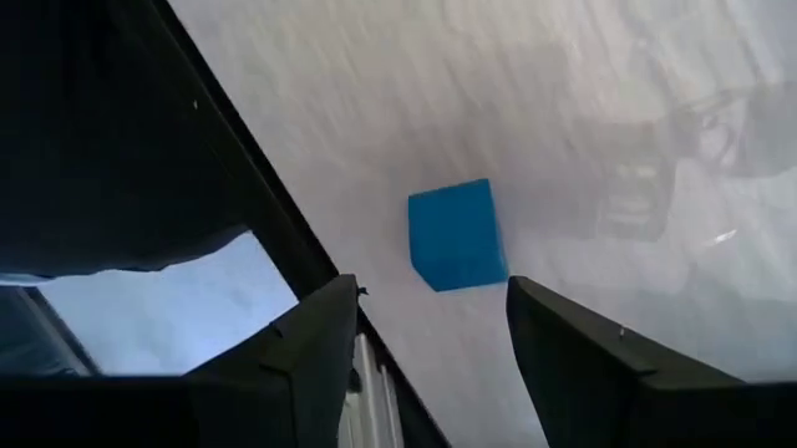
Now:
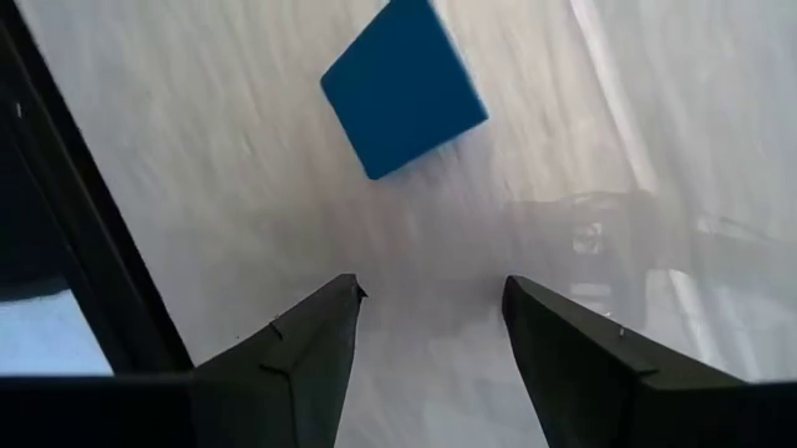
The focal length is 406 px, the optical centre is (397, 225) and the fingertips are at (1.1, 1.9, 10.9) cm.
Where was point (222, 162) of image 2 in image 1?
[338, 123]
